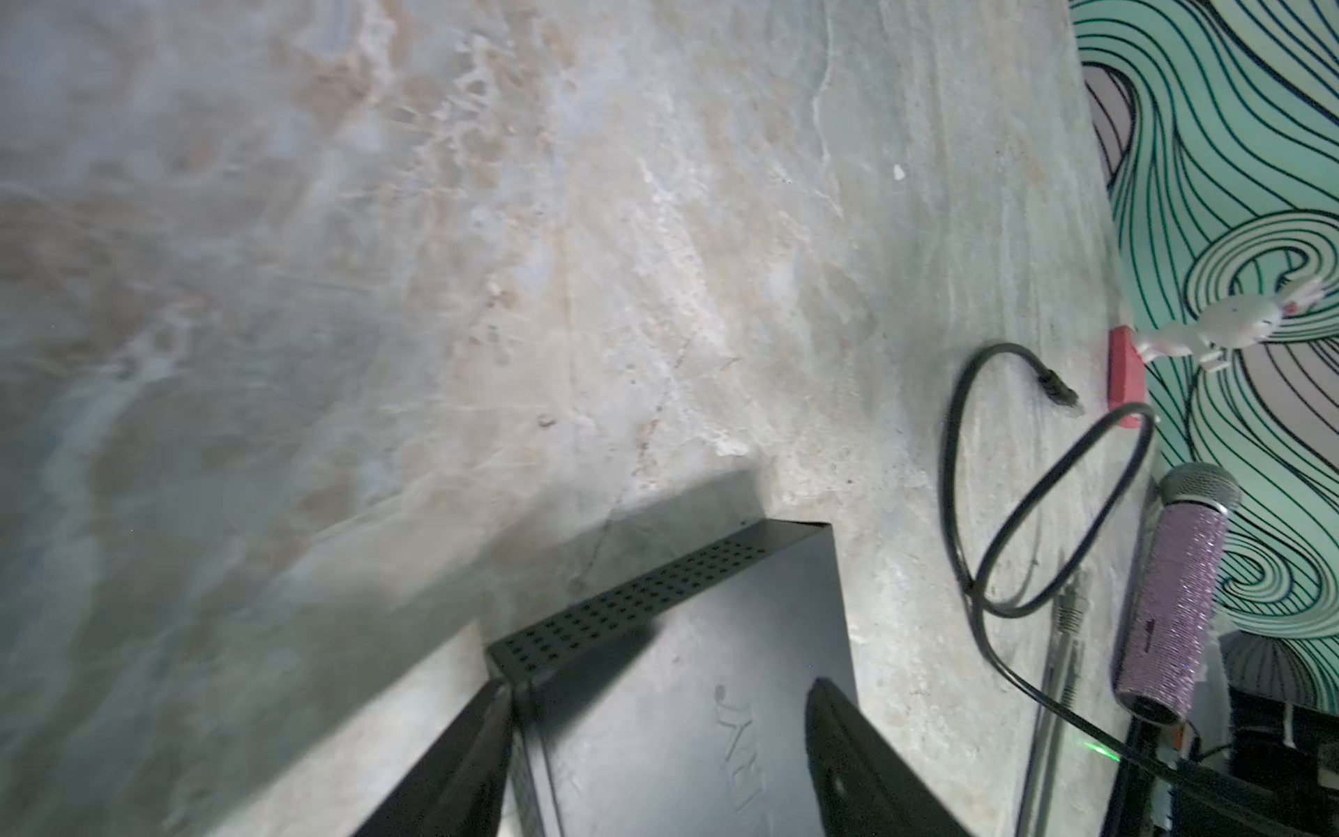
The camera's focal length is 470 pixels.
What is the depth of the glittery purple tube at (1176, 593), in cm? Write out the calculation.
Actual size ≈ 18.4 cm
Endpoints: (1147, 720), (1197, 504)
Size in pixels = √((1197 - 1147)² + (720 - 504)²) = 222 px
Depth = focal length × actual size / size in pixels = 470 × 18.4 / 222 = 39.0 cm
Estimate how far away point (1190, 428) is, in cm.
50.3
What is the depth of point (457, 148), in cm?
11.5
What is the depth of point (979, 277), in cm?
26.6
